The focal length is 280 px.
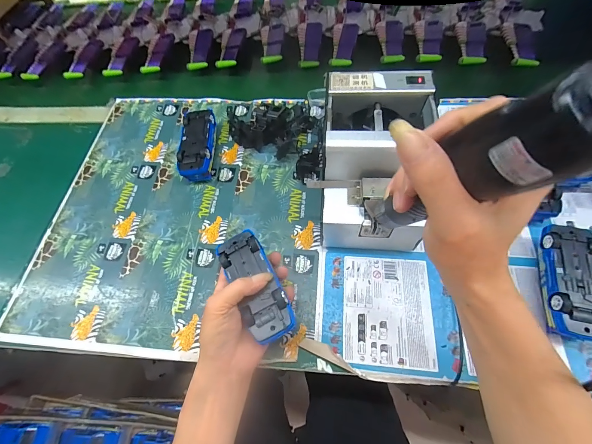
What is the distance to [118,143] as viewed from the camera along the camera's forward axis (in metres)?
0.523

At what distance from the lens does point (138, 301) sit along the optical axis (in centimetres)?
38.7

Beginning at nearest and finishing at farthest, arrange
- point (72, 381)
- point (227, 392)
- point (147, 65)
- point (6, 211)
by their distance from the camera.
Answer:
point (227, 392)
point (6, 211)
point (147, 65)
point (72, 381)

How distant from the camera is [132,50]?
626mm

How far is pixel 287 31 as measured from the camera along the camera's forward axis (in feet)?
2.022

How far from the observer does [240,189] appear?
17.97 inches

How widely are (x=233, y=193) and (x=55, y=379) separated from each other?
133.5 cm

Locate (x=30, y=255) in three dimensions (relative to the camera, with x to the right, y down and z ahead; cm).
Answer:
(-40.4, 5.1, 42.9)

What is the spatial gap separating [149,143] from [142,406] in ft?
1.971

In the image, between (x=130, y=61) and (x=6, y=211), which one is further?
(x=130, y=61)

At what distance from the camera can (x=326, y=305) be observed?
14.38 inches

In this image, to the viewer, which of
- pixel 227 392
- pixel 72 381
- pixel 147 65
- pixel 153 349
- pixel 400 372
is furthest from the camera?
pixel 72 381

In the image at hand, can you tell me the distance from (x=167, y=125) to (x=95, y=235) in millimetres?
237

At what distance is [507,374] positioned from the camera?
0.212 meters

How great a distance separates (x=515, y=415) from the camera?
22.0 cm

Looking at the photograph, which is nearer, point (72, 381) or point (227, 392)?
point (227, 392)

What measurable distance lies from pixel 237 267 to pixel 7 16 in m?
0.914

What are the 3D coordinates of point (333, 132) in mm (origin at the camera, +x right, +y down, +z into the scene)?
(40, -95, 302)

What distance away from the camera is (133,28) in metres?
0.670

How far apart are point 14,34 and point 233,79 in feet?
1.856

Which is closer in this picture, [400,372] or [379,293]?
[400,372]

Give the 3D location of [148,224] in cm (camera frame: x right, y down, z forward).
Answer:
(-23.0, 0.4, 44.1)

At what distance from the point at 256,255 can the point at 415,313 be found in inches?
8.28
